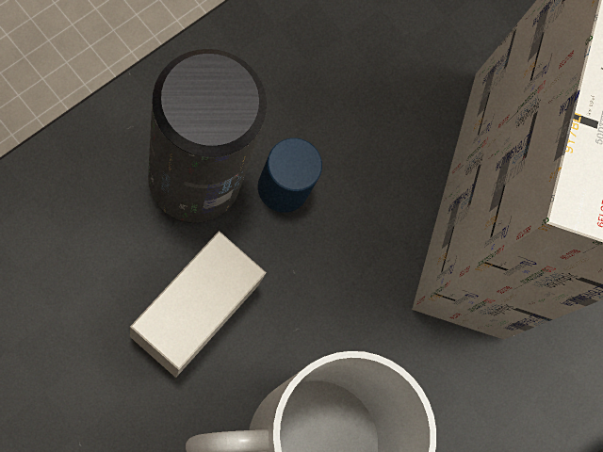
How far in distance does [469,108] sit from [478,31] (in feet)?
0.19

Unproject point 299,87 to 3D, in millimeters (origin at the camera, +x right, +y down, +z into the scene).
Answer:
(-1, -84, 643)

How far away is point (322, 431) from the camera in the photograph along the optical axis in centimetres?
59.2

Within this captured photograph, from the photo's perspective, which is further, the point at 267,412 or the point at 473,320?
the point at 473,320

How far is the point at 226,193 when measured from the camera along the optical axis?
565 millimetres

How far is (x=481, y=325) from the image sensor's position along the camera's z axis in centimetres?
60.7

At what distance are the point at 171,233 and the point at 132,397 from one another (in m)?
0.10

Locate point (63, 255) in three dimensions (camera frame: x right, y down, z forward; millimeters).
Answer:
(-133, 17, 597)

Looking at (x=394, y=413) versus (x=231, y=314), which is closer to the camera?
(x=394, y=413)

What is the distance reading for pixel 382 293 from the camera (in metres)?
0.62

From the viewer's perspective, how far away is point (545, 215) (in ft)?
1.39

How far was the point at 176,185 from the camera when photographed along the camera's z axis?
54.4cm

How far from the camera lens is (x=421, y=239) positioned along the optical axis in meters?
0.63

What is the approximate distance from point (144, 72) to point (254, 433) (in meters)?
0.24

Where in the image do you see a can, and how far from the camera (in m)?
(203, 133), 0.486 m

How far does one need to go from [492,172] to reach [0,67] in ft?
3.87

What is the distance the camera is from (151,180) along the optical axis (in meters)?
0.59

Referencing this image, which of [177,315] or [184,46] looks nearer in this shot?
[177,315]
